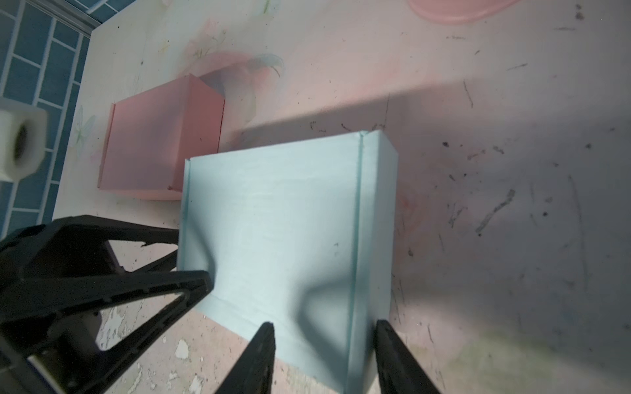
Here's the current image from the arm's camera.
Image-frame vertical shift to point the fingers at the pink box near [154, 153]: Up
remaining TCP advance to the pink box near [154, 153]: 155 mm
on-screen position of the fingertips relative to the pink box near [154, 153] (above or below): Below
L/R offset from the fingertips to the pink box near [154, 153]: 160 mm to the left
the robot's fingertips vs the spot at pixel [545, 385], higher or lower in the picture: Higher
